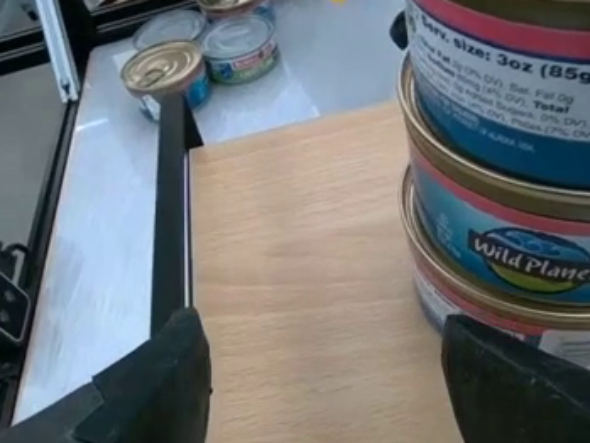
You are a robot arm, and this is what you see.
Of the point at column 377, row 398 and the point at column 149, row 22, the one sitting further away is the point at column 149, row 22.
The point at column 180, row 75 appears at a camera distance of 0.54 m.
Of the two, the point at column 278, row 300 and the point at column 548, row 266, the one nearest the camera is the point at column 548, row 266.
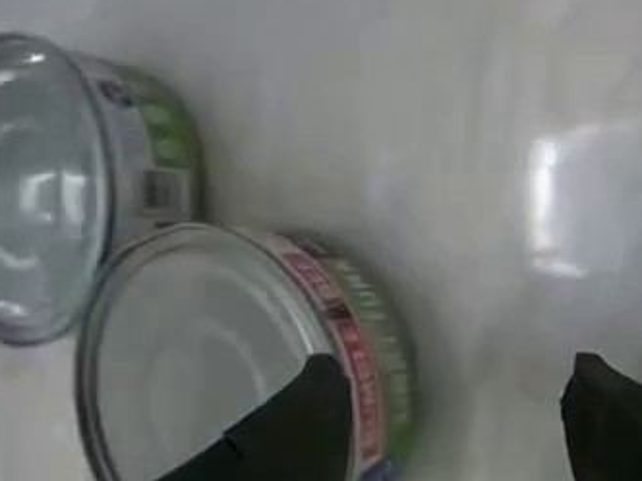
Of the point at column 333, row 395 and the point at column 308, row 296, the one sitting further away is the point at column 308, row 296.
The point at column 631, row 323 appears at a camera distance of 0.12 m.
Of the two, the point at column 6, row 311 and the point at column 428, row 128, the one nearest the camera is the point at column 428, row 128.
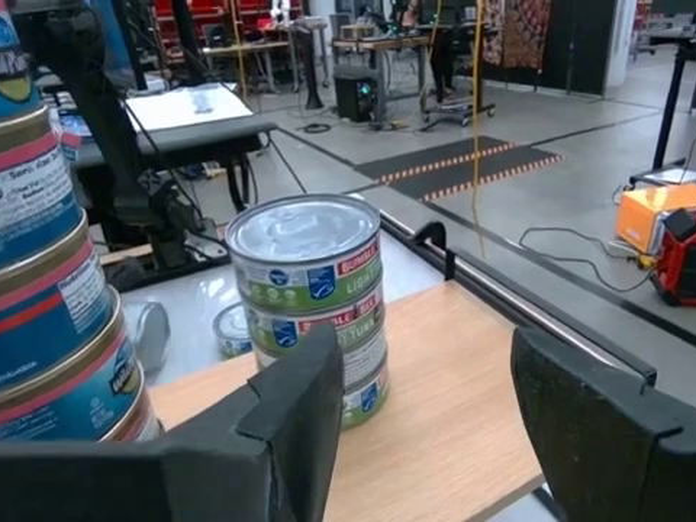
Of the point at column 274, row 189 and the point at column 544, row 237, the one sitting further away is the point at column 274, row 189.
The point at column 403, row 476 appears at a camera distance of 0.26 m.
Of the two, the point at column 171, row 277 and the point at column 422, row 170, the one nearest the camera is the point at column 171, row 277.
